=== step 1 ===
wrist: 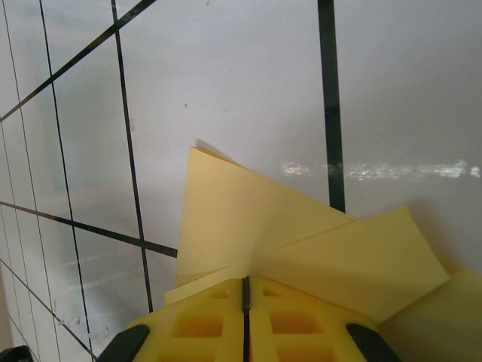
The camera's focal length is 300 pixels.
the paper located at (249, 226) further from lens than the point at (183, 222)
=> no
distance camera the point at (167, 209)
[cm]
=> The camera is 12.3 centimeters from the point at (167, 209).
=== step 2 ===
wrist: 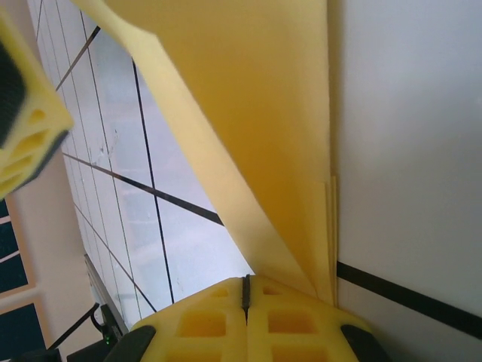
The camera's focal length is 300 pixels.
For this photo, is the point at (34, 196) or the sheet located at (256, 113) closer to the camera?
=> The sheet located at (256, 113) is nearer.
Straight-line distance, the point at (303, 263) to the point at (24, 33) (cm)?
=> 68.6 centimeters or so.
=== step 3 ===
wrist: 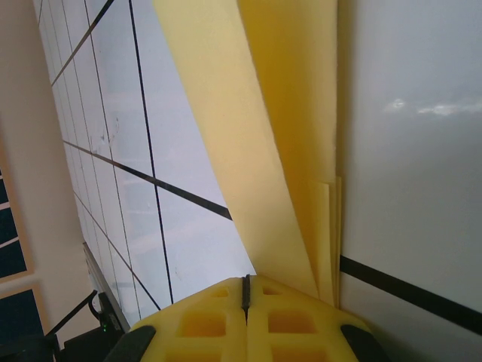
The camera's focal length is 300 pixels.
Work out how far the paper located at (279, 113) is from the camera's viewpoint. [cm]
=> It's 7.0 centimeters away.
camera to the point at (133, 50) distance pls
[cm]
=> I'd estimate 15.2 centimeters.
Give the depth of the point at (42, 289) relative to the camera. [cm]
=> The camera is 63.2 centimeters from the point at (42, 289).
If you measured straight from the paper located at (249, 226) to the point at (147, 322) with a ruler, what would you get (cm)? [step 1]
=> My estimate is 3.9 centimeters.
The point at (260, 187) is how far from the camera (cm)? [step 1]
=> It's roughly 8.7 centimeters from the lens.
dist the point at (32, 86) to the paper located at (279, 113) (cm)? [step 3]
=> 65.2 centimeters or so.
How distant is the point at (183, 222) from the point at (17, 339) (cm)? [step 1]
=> roughly 55.9 centimeters
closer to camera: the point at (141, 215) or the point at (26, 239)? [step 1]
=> The point at (141, 215) is closest.
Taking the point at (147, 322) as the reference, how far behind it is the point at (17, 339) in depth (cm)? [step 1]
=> Roughly 41.8 centimeters.
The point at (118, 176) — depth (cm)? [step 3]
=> About 23.9 centimeters from the camera.
